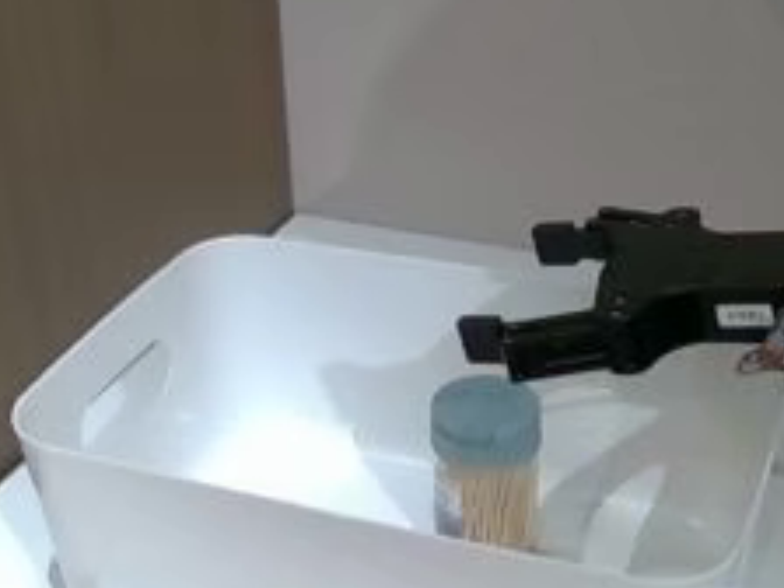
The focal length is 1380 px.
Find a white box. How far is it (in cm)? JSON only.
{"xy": [229, 439], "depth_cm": 72.4}
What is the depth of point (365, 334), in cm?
69.2
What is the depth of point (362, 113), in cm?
92.4
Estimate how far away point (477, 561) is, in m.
0.481
